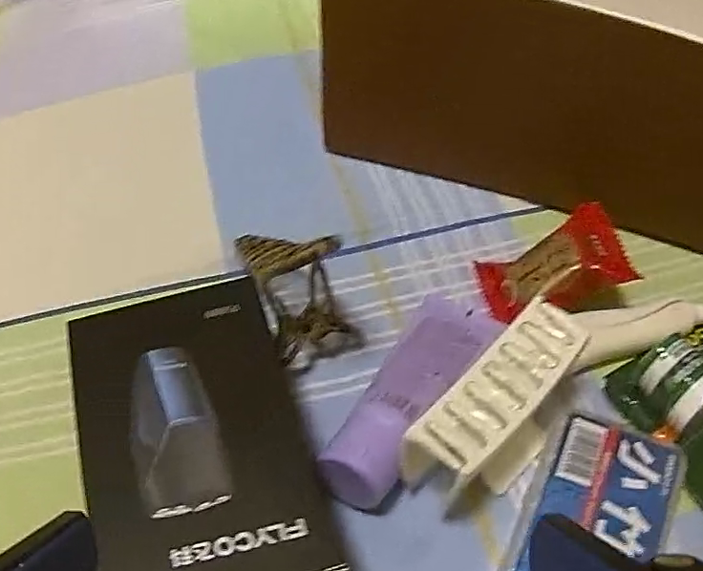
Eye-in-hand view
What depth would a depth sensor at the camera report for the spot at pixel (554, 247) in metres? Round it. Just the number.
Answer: 0.31
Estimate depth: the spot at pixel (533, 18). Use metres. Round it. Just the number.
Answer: 0.28
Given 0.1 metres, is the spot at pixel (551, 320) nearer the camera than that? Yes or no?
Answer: no
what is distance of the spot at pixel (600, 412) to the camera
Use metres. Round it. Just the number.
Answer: 0.29
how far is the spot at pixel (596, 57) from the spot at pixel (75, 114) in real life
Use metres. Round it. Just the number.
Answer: 0.30
